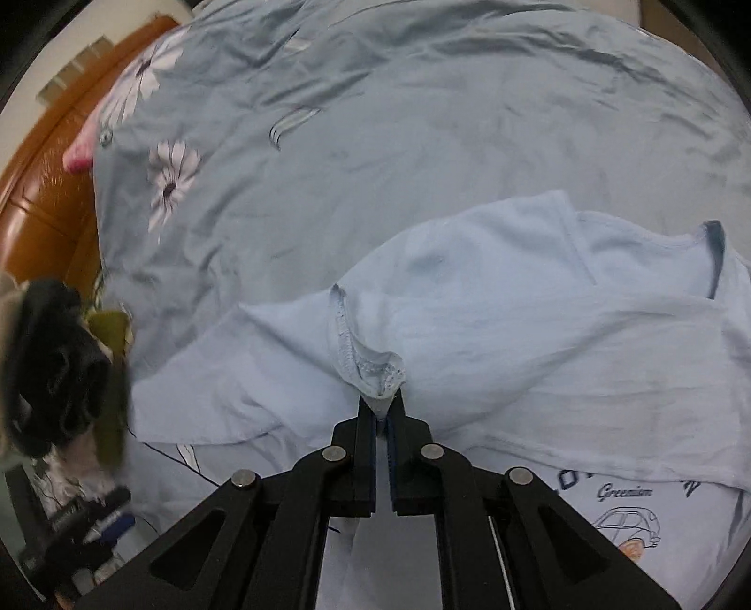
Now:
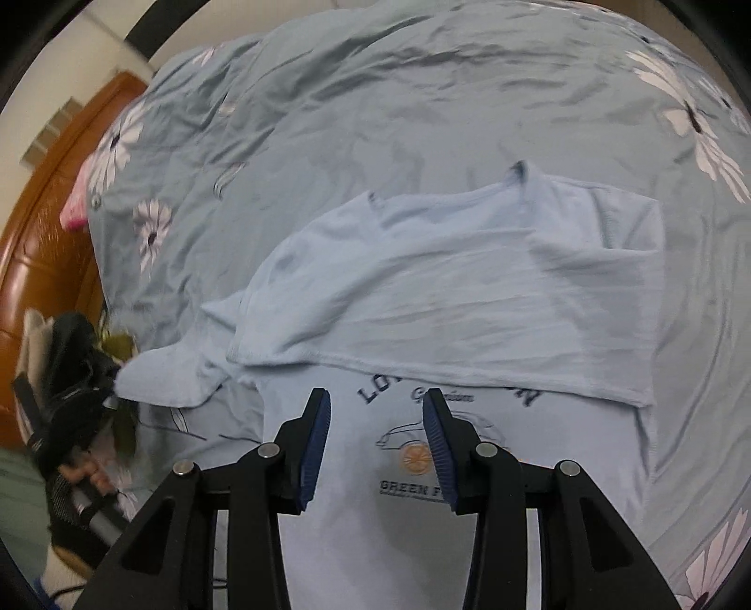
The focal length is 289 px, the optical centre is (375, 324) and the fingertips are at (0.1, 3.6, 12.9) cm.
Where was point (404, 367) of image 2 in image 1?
[605, 461]
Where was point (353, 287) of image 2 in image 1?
[573, 343]
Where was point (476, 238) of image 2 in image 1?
[695, 307]
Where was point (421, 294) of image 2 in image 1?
[641, 368]
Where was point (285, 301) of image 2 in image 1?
[444, 338]
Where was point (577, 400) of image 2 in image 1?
[719, 490]
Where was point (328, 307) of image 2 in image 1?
[533, 365]
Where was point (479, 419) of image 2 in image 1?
[649, 512]
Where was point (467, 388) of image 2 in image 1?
[651, 483]
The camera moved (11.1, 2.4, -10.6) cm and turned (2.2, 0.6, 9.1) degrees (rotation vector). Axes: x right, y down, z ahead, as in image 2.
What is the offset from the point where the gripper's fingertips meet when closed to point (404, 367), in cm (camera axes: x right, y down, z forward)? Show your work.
Same point in image 1: (605, 461)
Lens distortion: too large to triangulate
Depth by eye: about 21.5 cm
Right of the camera = (x - centre x) * depth / focal length = (404 - 375) * 21.5 / 289 = 2.2 cm
Down from the camera = (y - centre y) * depth / focal length = (367 - 324) * 21.5 / 289 = 3.2 cm
From the fingertips = (right, down, depth) - fingertips = (2.2, 3.2, 21.5) - (0.1, 3.6, 12.9) = (2.1, -0.4, 8.6) cm
Between the fingers? no
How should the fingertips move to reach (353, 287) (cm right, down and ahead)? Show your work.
Same point in image 1: (573, 343)
Lens distortion: too large to triangulate
Depth by eye: about 23.7 cm
Right of the camera = (x - centre x) * depth / focal length = (353 - 375) * 23.7 / 289 = -1.8 cm
Down from the camera = (y - centre y) * depth / focal length = (287 - 324) * 23.7 / 289 = -3.0 cm
From the fingertips = (right, down, depth) - fingertips = (-1.8, -3.0, 23.7) - (0.1, 3.6, 12.9) = (-1.9, -6.6, 10.8) cm
Between the fingers? no
